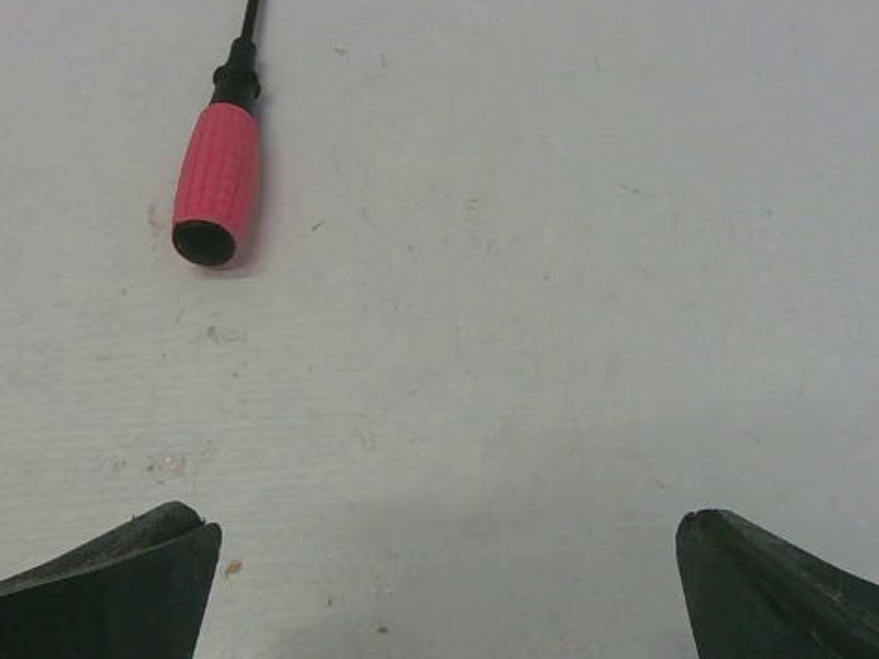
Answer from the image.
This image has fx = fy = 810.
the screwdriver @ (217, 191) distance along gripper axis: 5.0 inches
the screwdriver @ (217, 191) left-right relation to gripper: Left
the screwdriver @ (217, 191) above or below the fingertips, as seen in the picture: Above
